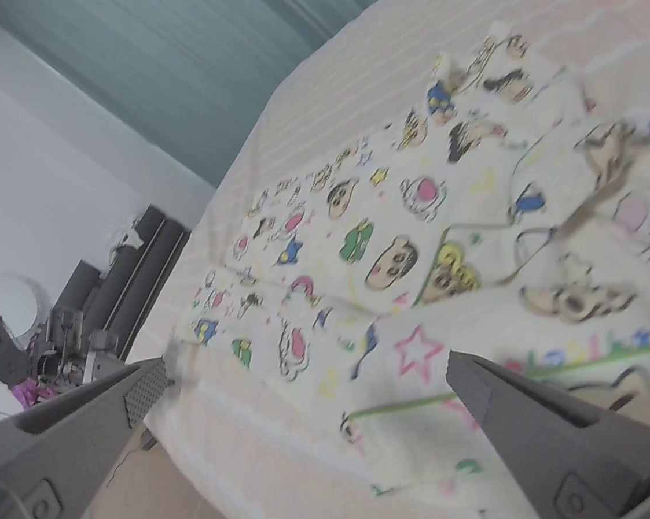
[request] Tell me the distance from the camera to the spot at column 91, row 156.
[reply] Around 171.7 centimeters.
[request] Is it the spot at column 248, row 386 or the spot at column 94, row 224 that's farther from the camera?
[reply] The spot at column 94, row 224.
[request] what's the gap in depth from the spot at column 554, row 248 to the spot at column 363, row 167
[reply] Around 20.0 centimeters.
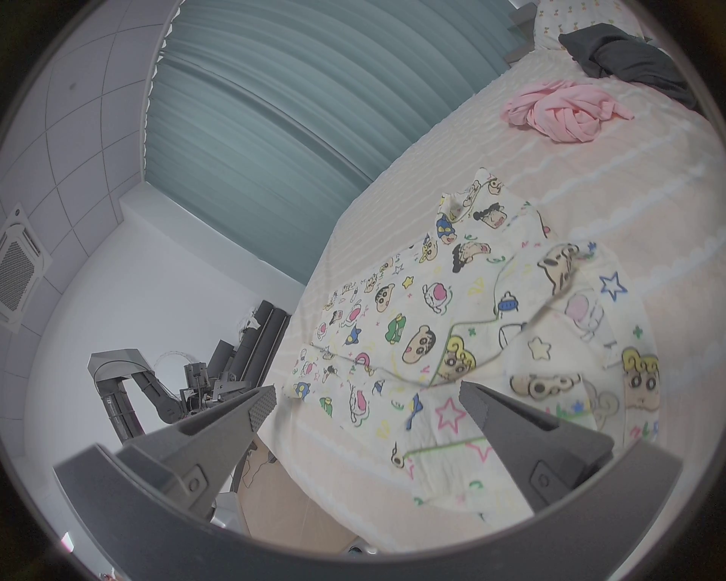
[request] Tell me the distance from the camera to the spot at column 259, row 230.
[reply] Around 190.9 centimeters.
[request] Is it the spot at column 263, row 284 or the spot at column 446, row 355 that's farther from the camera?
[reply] The spot at column 263, row 284.
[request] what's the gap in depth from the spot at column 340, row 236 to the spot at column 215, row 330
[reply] Around 82.0 centimeters.
